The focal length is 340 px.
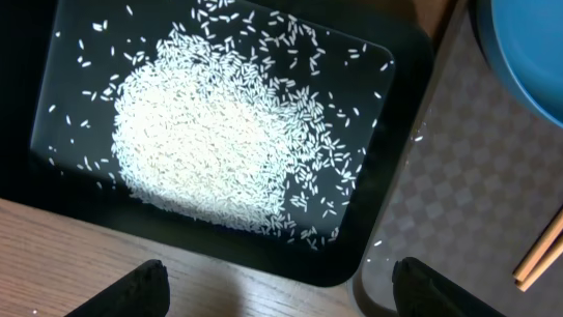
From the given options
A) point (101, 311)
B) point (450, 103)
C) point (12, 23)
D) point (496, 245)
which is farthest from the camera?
point (496, 245)

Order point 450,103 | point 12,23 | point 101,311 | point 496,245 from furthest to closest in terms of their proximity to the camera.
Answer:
1. point 496,245
2. point 450,103
3. point 12,23
4. point 101,311

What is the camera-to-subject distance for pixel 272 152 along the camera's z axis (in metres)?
0.259

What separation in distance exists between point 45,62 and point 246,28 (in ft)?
0.495

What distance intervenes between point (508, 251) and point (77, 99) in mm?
365

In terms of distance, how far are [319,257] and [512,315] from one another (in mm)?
179

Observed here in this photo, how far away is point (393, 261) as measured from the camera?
280 mm

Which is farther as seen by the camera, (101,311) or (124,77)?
(124,77)

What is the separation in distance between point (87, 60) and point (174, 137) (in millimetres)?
84

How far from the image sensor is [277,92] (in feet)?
0.827

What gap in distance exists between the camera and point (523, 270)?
28.2 centimetres

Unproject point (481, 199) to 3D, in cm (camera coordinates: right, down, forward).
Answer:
(16.2, 3.3, 27.2)

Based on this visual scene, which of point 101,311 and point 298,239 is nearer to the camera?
point 101,311

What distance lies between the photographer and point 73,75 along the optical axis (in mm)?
247

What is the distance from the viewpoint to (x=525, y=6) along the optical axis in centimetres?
24.7

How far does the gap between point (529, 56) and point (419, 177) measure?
12.1cm

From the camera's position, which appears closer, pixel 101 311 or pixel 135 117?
pixel 101 311

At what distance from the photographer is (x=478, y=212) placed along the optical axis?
0.274 meters

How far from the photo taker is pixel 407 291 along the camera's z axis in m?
0.080

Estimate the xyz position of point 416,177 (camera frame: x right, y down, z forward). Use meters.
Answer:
(0.107, 0.015, 0.268)

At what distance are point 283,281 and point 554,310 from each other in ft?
0.773

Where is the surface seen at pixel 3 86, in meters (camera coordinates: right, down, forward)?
(-0.185, -0.048, 0.220)

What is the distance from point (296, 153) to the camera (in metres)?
0.260
